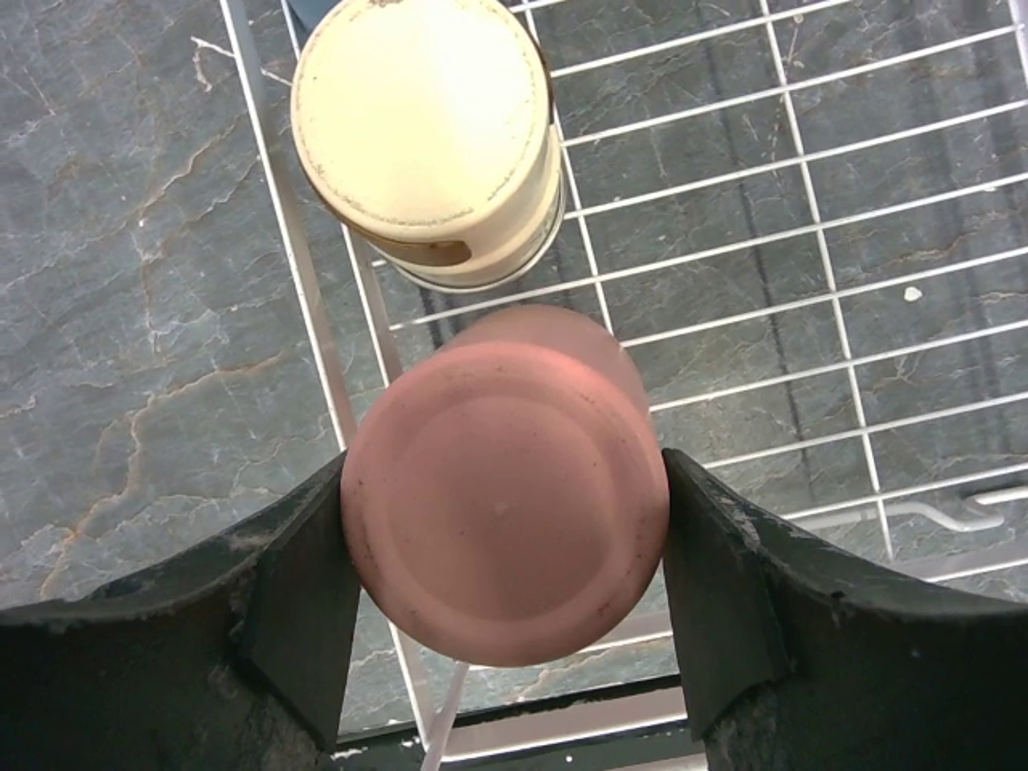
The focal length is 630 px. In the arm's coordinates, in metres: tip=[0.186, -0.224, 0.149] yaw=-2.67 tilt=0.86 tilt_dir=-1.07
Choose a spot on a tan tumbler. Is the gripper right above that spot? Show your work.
Tan tumbler: at (505, 482)
Going straight down, the gripper lands at: (513, 465)
Gap right in the image ≈ 0.000 m
Gap up in the image ≈ 0.003 m
Image right, in the arm's axes = (cos(yaw), sin(yaw)) = (cos(-2.67), sin(-2.67)) = (-0.891, -0.454)
Image up, in the arm's axes = (-sin(yaw), cos(yaw)) = (0.454, -0.891)
Move = gap right · image right + gap up · image up = 0.000 · (-0.891, -0.454) + 0.003 · (0.454, -0.891) = (0.001, -0.003) m
Goal = tip + move = (0.186, -0.224) + (0.001, -0.003) = (0.187, -0.227) m
Distance to move = √(0.001² + (-0.003)²) = 0.003 m
Lined up (within 0.02 m)? 0.003 < 0.02, so yes
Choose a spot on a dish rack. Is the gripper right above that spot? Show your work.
Dish rack: at (587, 718)
Going straight down, the gripper lands at: (513, 465)
Gap right in the image ≈ 0.019 m
Gap up in the image ≈ -0.080 m
Image right, in the arm's axes = (cos(yaw), sin(yaw)) = (cos(-2.67), sin(-2.67)) = (-0.891, -0.454)
Image up, in the arm's axes = (-sin(yaw), cos(yaw)) = (0.454, -0.891)
Move = gap right · image right + gap up · image up = 0.019 · (-0.891, -0.454) + (-0.080) · (0.454, -0.891) = (-0.053, 0.063) m
Goal = tip + move = (0.186, -0.224) + (-0.053, 0.063) = (0.133, -0.161) m
Distance to move = √((-0.053)² + 0.063²) = 0.082 m
Lined up (within 0.02 m)? 0.082 ≥ 0.02, so no
